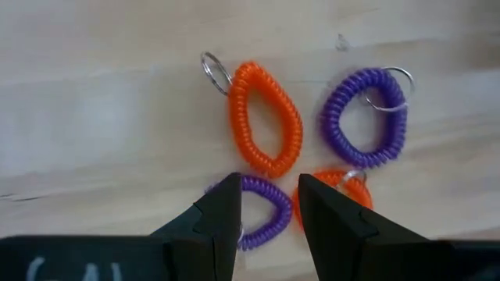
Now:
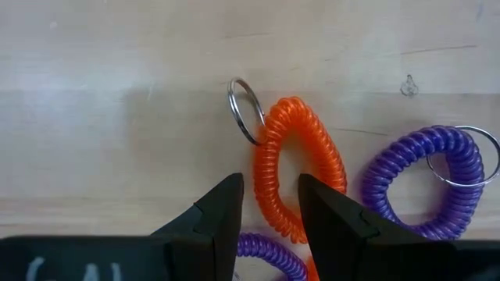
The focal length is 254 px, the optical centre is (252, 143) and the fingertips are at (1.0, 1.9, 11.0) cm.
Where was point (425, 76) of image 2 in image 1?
[351, 35]
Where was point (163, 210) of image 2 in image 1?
[168, 167]
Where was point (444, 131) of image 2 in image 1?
[370, 71]
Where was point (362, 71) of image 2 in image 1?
[303, 35]
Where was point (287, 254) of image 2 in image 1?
[272, 188]
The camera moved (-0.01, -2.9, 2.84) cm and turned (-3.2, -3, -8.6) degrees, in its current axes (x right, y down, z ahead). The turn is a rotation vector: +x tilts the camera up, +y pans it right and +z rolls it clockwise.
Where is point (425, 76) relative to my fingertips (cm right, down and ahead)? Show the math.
In image 1: (351, 35)
Lens distortion: small
With the camera's turn undone = (351, 35) rotated by (3.2, 3, 8.6) degrees = (386, 33)
Parallax in y = 33 − 76 = -43 px
Pixels from centre = 33 − 143 = -110 px
Depth = (focal length × move down − pixels from centre × move ahead) / parallax = (254 × (-2.9) − (-110) × 2.84) / (-43) = (-736.6 − (-312.4)) / (-43) = -424.2 / (-43) = 9.9 cm
Right of the camera = (x − centre x) × depth / focal length = (425 − 252) × 9.9 / 254 = 6.7 cm
Down from the camera = (y − centre y) × depth / focal length = (76 − 143) × 9.9 / 254 = -2.6 cm
From the fingertips = (right, down, depth) − fingertips = (6.7, -2.6, 9.9) − (1.0, 1.9, 11.0) = (5.7, -4.5, -1.1) cm
Would closing now pinch that exact spot? no
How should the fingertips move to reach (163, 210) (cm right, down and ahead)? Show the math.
In image 1: (168, 167)
Lens distortion: small
With the camera's turn undone = (168, 167) rotated by (3.2, 3, 8.6) degrees = (181, 141)
Parallax in y = 141 − 210 = -69 px
Pixels from centre = 141 − 143 = -2 px
Depth = (focal length × move down − pixels from centre × move ahead) / parallax = (254 × (-2.9) − (-2) × 2.84) / (-69) = (-736.6 − (-5.68)) / (-69) = -730.92 / (-69) = 10.6 cm
Right of the camera = (x − centre x) × depth / focal length = (163 − 252) × 10.6 / 254 = -3.7 cm
Down from the camera = (y − centre y) × depth / focal length = (210 − 143) × 10.6 / 254 = 2.8 cm
From the fingertips = (right, down, depth) − fingertips = (-3.7, 2.8, 10.6) − (1.0, 1.9, 11.0) = (-4.7, 0.9, -0.4) cm
Would closing now pinch that exact spot? maybe
